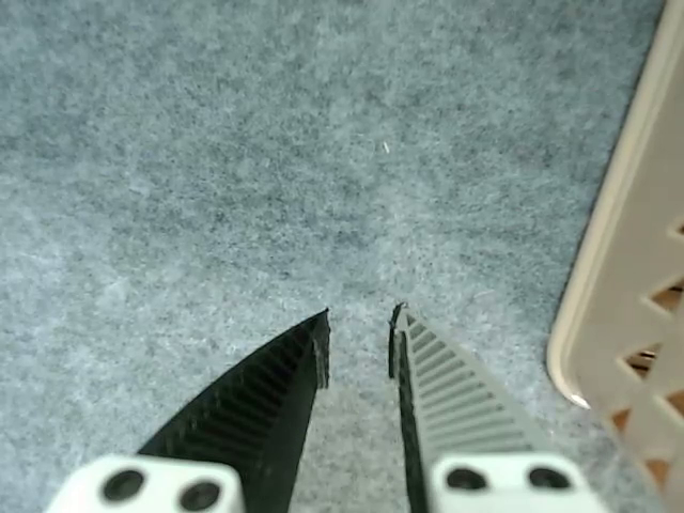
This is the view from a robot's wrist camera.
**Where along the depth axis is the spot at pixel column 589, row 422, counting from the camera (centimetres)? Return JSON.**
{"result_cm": 14.0}

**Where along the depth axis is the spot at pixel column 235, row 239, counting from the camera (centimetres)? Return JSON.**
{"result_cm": 12.9}

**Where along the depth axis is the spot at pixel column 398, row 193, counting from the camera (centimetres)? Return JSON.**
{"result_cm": 12.4}

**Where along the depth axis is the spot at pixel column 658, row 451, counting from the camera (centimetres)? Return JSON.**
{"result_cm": 8.8}

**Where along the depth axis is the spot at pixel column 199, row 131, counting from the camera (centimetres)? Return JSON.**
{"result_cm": 12.2}

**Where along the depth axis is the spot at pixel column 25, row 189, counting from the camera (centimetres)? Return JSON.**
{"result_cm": 12.8}

